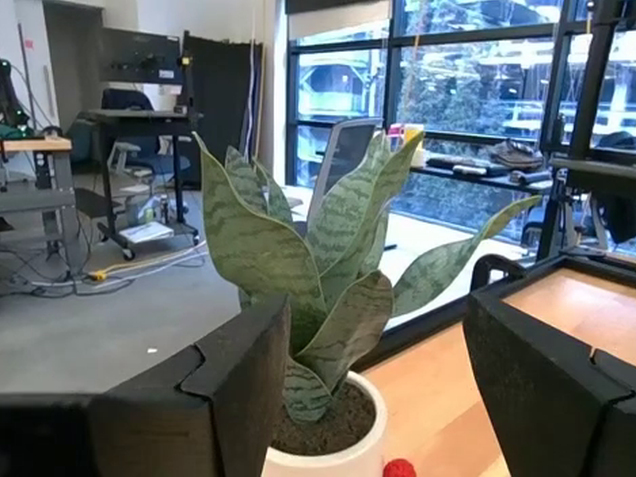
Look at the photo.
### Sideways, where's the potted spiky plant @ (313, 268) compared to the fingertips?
Roughly 0.9in to the left.

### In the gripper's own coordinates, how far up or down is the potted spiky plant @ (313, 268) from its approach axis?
Move the gripper 1.1in down.

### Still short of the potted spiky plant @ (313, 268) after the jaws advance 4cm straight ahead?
yep

